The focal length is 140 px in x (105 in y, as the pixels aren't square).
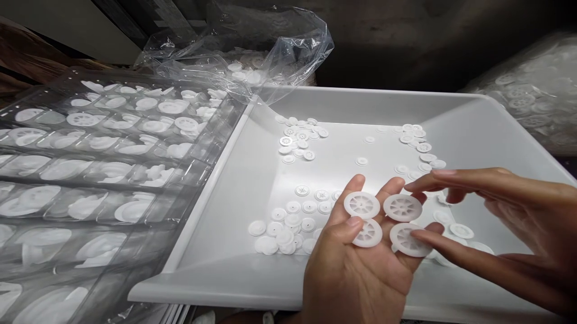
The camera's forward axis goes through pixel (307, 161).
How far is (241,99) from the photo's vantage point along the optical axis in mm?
260

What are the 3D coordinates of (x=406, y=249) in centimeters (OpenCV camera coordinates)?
(7.2, 8.5, 10.5)

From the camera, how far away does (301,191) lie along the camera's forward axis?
0.263 meters

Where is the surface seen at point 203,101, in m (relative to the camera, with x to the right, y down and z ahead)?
(-0.184, -0.143, 0.258)

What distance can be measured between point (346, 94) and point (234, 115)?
8.96 inches

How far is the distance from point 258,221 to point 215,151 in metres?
0.160

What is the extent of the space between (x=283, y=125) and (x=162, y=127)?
216 mm

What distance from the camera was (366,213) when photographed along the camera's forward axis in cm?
11.6

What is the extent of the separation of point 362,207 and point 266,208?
0.175 metres

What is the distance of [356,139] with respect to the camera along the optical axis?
33.8 cm

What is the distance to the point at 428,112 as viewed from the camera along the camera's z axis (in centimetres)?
31.9

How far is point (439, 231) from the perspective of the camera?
10.9cm

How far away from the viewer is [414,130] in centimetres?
35.4

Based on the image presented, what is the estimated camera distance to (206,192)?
0.188 m

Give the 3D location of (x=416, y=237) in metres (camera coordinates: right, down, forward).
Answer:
(0.074, 0.068, 0.097)

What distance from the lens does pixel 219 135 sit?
234 mm
